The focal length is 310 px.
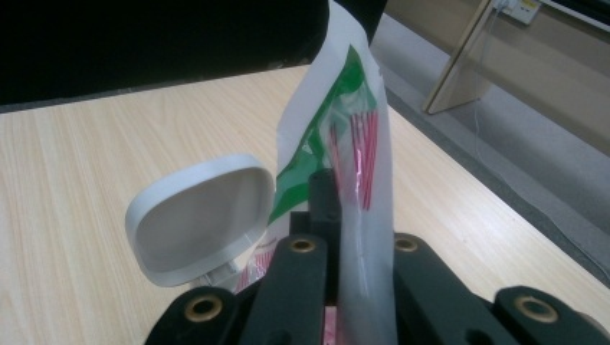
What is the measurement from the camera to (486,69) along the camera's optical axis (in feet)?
4.83

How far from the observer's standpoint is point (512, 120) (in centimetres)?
189.8

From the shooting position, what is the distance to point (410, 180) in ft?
1.41

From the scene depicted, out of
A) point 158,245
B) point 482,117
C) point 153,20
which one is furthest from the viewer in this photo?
point 482,117

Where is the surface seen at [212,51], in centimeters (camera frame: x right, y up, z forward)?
(-24.7, 32.5, 83.3)

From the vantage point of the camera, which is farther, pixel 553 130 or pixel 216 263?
pixel 553 130

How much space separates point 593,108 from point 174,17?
59.60 inches

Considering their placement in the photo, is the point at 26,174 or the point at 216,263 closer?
the point at 216,263

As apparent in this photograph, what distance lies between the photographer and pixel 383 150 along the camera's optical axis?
79mm

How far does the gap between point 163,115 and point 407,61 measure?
2078 mm

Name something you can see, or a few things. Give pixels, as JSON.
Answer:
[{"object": "thin film", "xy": [360, 157]}]

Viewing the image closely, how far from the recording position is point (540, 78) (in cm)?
131.3

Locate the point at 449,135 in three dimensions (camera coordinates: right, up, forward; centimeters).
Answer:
(76.6, 19.3, 164.7)

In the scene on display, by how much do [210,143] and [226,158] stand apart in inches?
10.64

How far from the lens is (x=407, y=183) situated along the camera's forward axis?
0.42m

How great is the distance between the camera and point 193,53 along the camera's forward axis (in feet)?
2.66

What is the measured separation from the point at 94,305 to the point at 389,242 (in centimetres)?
27.9

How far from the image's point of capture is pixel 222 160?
0.14 meters
